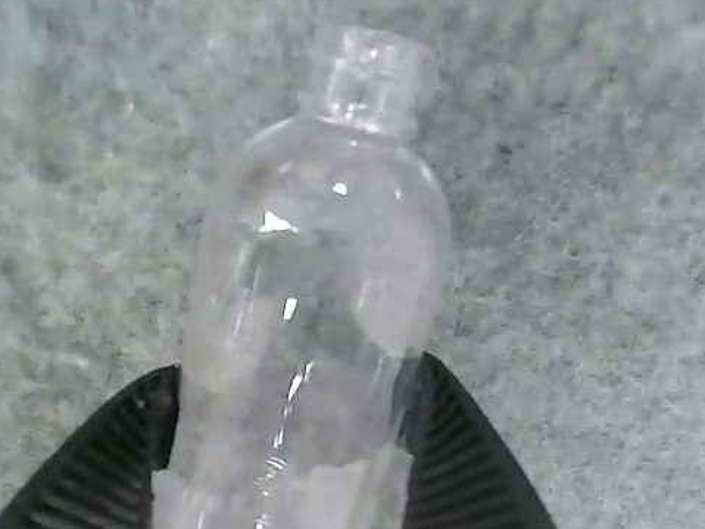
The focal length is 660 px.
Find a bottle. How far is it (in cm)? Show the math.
Location: (315, 296)
Edges: (190, 312), (417, 354)
Span in pixels = √((417 − 190)² + (354 − 312)²) = 231 px
Physical span ≈ 4.8 cm
Distance from the camera = focal length × physical span ÷ span in pixels = 660 × 4.8 ÷ 231 = 13.7 cm
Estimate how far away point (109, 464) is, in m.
0.100
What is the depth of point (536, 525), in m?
0.089
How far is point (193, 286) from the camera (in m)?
0.134
